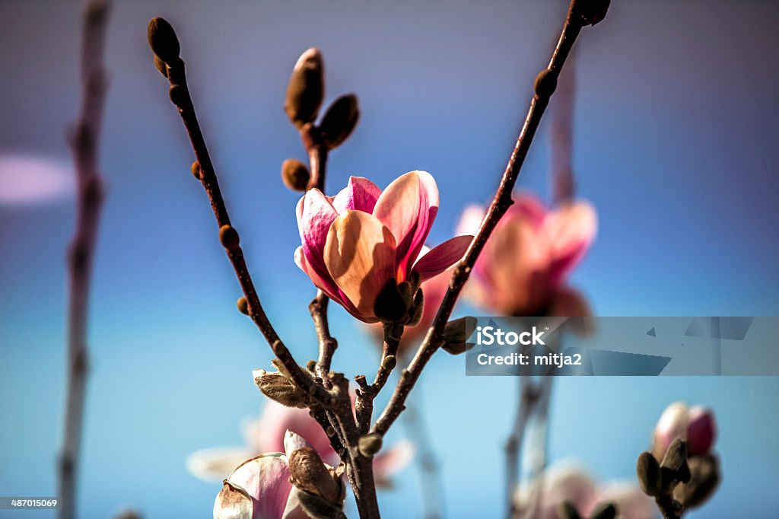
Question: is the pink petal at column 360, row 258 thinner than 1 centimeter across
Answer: No

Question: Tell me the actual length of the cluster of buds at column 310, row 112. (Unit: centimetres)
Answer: Approximately 5.1 centimeters

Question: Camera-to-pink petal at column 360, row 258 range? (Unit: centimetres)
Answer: Approximately 35.5 centimeters

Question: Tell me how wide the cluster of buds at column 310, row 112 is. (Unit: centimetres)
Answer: Approximately 2.5 centimeters

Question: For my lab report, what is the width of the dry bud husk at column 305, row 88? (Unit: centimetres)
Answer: Approximately 1.3 centimeters

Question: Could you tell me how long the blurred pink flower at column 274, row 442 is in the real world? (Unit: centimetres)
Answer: Approximately 9.9 centimeters

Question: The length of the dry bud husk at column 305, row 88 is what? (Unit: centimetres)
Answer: Approximately 2.9 centimeters

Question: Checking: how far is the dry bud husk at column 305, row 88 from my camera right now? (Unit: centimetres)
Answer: Approximately 38.5 centimeters

